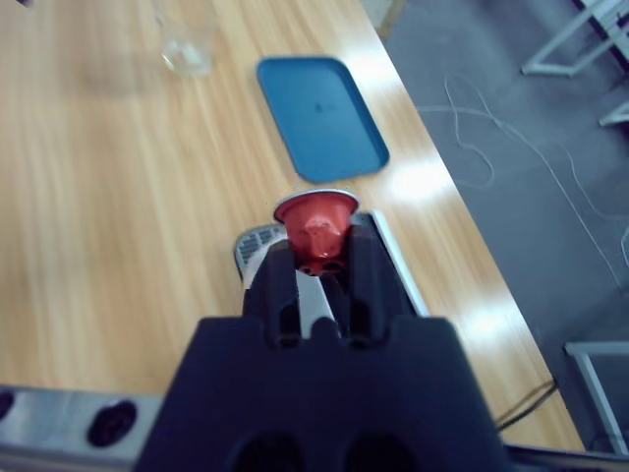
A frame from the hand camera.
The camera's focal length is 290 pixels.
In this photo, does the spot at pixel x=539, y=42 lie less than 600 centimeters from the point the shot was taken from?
Yes
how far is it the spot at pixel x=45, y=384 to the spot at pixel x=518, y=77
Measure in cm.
299 centimeters
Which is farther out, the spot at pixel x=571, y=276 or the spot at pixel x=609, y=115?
The spot at pixel x=609, y=115
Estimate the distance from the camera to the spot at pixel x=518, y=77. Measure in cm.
221 centimeters
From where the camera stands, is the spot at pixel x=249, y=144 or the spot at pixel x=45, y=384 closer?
The spot at pixel x=45, y=384
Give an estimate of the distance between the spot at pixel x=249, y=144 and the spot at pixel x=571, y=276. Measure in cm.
200 centimeters
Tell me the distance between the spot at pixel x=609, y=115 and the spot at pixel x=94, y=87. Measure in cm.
357 centimeters
